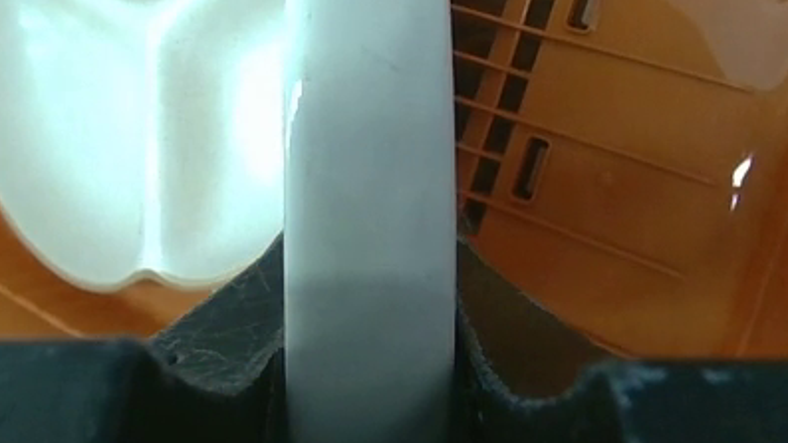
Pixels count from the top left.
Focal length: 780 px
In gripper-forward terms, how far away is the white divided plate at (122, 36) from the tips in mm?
about 146 mm

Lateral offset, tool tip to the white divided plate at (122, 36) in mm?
left 105 mm

